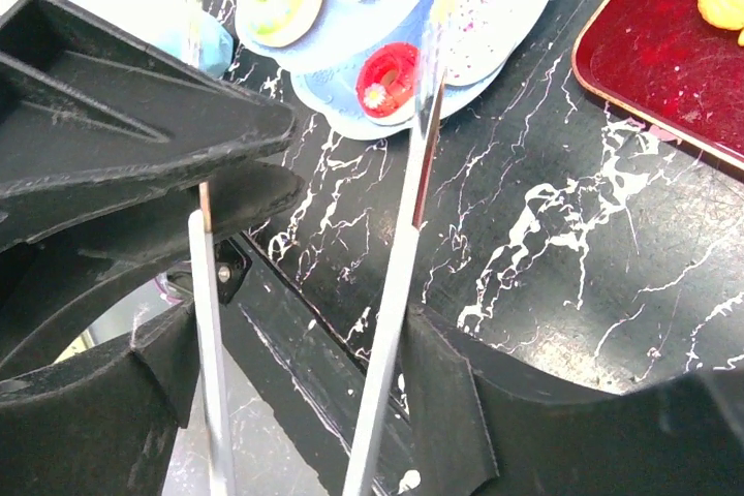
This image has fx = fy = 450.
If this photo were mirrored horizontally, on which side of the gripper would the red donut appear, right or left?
left
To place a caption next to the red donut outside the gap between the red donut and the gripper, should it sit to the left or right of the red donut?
right
